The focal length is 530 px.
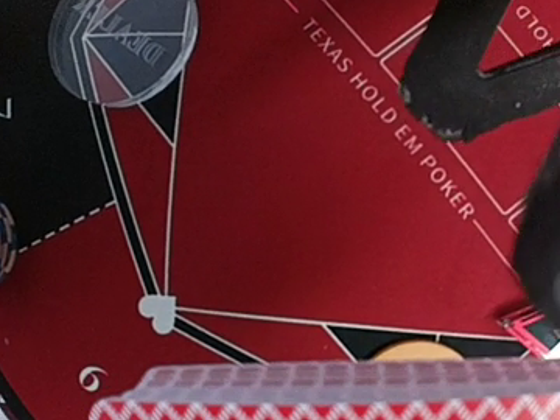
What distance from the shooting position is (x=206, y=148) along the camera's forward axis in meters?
0.193

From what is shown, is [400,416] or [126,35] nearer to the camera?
[400,416]

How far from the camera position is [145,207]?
196mm

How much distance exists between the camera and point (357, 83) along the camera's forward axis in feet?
0.609

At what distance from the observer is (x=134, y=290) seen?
7.76 inches

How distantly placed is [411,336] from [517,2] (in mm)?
135

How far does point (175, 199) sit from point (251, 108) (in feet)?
0.143

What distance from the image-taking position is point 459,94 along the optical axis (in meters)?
0.095

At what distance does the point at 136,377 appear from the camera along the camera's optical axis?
19.8 cm

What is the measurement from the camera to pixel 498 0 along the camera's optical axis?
8.7 centimetres

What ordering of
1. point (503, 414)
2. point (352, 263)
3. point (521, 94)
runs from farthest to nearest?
1. point (352, 263)
2. point (521, 94)
3. point (503, 414)

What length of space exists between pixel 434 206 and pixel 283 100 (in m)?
0.067

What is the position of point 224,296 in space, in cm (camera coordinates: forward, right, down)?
(19.3, -2.1, 3.2)

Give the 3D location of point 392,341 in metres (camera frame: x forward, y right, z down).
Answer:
(0.185, 0.041, 0.048)

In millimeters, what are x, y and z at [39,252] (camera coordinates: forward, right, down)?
(202, -100, 15)

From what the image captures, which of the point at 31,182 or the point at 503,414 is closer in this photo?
the point at 503,414

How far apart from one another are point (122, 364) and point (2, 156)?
10.1 cm

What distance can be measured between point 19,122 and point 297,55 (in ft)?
0.386

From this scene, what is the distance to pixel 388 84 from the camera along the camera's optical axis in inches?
7.25

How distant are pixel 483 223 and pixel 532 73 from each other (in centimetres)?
9.8

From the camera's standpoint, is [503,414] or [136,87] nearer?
[503,414]

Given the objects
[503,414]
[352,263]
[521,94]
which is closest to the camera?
[503,414]

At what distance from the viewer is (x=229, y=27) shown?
0.191 m
